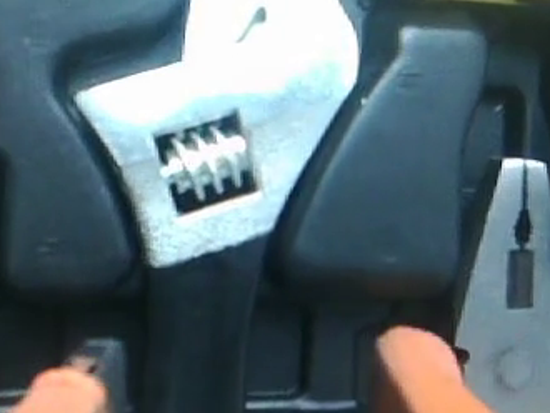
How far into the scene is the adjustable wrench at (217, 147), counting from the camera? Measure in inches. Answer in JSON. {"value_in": 5.6}
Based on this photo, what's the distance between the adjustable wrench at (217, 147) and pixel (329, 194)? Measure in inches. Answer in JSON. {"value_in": 0.8}
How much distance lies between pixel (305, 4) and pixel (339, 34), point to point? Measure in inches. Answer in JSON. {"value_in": 0.3}
